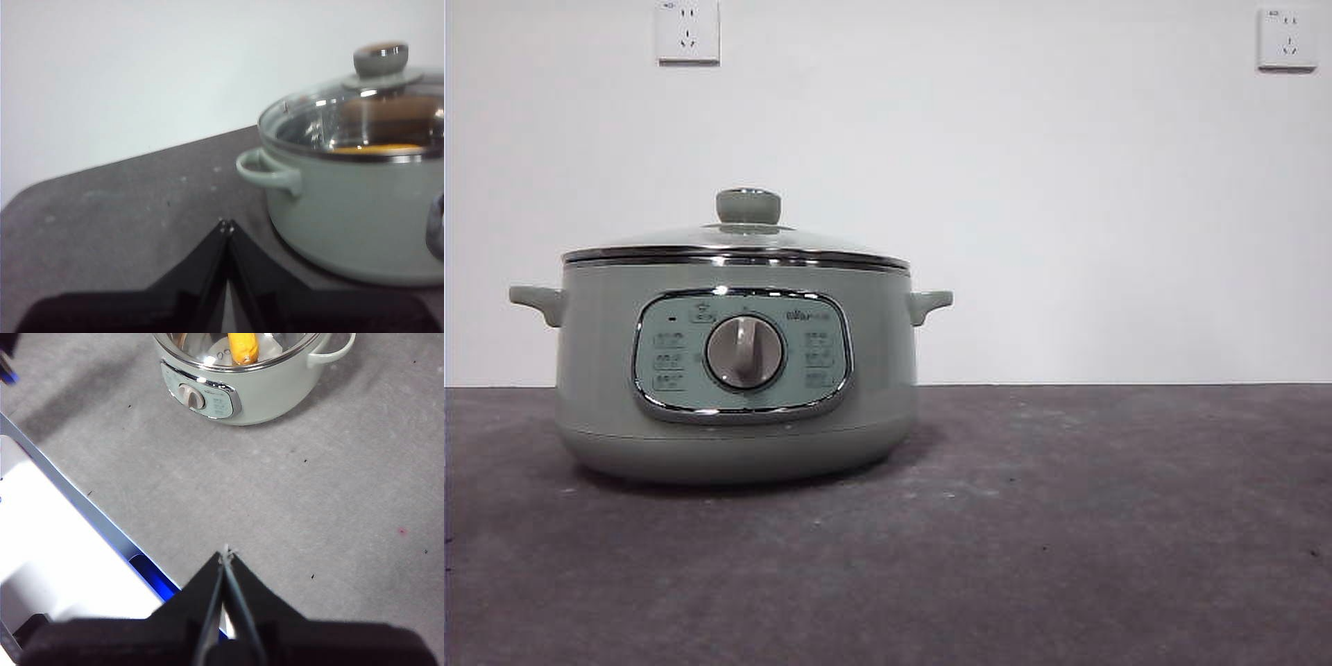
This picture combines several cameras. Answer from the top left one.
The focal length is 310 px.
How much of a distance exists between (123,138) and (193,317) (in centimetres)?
74.9

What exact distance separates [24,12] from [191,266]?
76.1 centimetres

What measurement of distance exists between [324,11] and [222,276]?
76.0cm

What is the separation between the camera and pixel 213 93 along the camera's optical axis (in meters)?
0.762

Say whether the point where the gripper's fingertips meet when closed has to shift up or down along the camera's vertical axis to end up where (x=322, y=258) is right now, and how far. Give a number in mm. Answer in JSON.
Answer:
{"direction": "down", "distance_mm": 57}

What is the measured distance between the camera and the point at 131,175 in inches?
26.61

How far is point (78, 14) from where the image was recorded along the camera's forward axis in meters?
0.653

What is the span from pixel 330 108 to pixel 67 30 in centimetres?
57.4

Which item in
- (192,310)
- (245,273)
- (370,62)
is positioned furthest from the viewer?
(370,62)

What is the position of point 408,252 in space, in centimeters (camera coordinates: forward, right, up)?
(24.1, 13.8, -6.5)

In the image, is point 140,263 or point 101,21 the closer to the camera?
point 140,263

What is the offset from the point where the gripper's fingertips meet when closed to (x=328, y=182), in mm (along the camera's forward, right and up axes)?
(114, 79, 14)

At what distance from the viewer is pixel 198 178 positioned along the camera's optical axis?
589mm

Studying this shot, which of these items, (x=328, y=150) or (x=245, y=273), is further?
(x=328, y=150)

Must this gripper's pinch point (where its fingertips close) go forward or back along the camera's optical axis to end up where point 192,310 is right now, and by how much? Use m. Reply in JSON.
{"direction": "back", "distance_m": 0.066}

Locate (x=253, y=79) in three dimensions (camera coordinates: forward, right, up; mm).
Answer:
(764, 62, 212)

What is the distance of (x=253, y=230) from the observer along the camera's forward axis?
410 millimetres

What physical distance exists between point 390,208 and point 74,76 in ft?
2.269

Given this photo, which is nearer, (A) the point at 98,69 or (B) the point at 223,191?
(B) the point at 223,191

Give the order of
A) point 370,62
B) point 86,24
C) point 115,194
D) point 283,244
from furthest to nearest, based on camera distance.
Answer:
point 86,24 > point 115,194 > point 283,244 > point 370,62

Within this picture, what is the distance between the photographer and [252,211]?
45.1 cm

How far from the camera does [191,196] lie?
1.748ft

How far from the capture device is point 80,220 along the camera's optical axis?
1.784ft

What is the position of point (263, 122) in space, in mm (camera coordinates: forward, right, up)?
(352, 40, 50)

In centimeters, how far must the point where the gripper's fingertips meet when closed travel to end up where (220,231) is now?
1.5

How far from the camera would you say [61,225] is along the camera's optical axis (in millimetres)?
543

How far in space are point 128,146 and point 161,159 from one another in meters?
0.113
